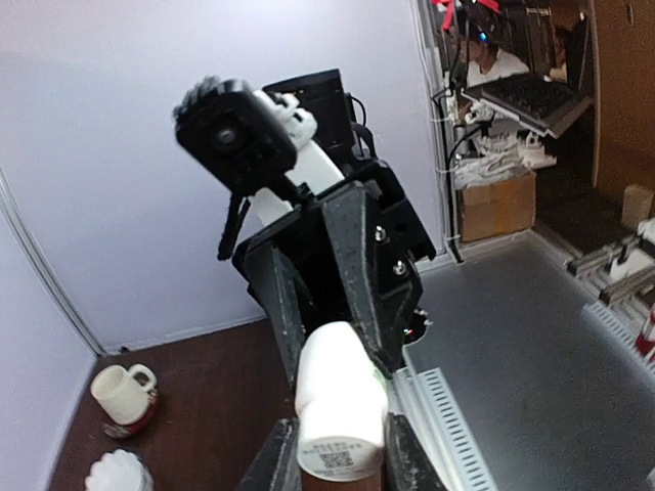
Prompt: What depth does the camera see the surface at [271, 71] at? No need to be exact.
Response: 58 cm.

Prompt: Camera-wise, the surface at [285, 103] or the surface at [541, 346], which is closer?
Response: The surface at [285, 103].

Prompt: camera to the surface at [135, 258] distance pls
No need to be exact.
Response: 73 cm.

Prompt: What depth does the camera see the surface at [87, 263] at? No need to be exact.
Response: 71 cm.

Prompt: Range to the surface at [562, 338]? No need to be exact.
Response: 52 cm.

